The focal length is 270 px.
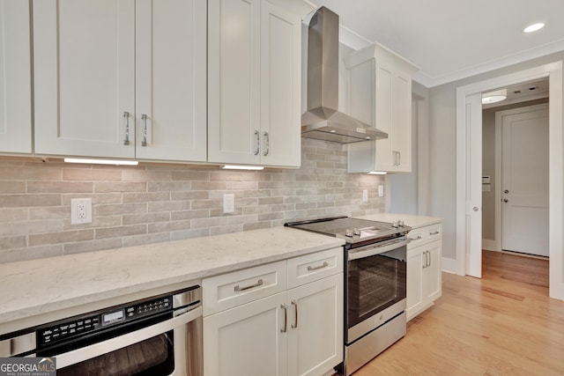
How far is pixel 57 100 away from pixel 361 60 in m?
2.34

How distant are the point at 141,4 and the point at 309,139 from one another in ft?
4.99

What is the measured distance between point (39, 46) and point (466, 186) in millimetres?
4285

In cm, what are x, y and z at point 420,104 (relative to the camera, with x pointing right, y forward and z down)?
(205, 394, -124)

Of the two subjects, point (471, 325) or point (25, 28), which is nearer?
point (25, 28)

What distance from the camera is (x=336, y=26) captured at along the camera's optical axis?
7.25ft

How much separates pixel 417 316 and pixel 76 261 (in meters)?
2.72

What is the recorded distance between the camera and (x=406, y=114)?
9.14 feet

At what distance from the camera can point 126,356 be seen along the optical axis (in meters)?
0.97

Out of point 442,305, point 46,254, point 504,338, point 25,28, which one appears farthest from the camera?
point 442,305

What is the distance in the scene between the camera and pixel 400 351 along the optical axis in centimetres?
200

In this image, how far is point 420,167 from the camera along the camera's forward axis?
3971mm

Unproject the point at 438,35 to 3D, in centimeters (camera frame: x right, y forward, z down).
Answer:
(156, 265, -152)

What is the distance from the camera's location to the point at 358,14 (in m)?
2.27

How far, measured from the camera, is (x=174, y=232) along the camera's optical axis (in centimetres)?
164

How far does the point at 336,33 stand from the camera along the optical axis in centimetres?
222

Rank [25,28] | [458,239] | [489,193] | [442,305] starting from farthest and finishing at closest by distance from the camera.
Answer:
[489,193]
[458,239]
[442,305]
[25,28]

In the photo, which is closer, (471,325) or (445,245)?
(471,325)

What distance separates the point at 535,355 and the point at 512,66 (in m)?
3.06

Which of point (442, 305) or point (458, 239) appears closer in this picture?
point (442, 305)

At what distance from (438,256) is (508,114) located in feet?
11.7

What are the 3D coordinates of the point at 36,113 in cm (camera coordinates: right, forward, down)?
(-95, 104, -29)

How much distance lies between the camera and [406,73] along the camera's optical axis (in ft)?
9.07
